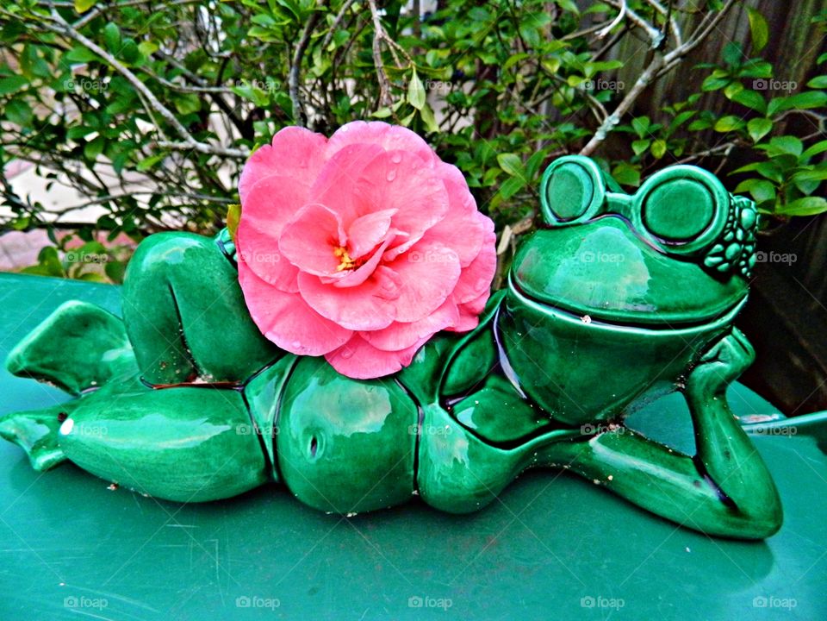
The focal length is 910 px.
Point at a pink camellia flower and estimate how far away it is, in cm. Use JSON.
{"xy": [360, 246], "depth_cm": 32.7}
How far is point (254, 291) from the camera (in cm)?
33.4
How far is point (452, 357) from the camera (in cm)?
35.4
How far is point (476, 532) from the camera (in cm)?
36.5
